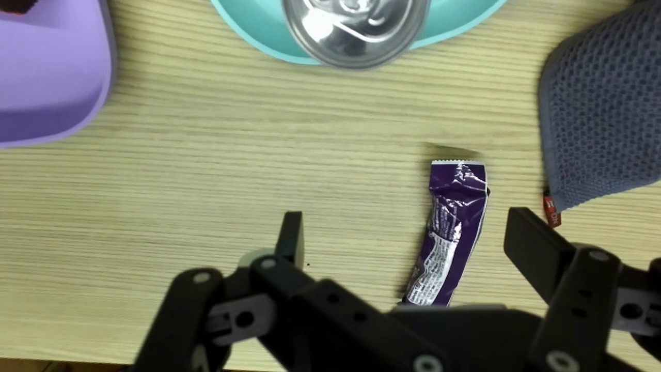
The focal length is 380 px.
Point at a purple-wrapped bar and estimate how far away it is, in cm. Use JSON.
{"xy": [457, 227], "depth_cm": 26.9}
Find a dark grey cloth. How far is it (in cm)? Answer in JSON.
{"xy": [609, 113], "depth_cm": 23.8}
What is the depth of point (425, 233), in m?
0.299
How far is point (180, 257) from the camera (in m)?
0.317
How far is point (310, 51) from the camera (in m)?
0.142
